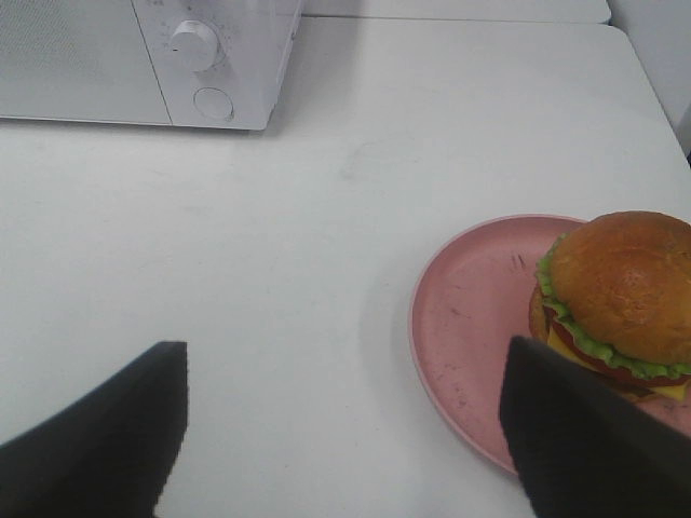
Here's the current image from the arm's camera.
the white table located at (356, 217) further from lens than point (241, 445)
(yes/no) yes
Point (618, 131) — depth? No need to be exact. 537 millimetres
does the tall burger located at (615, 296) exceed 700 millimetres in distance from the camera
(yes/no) no
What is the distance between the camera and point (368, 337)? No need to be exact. 396 millimetres
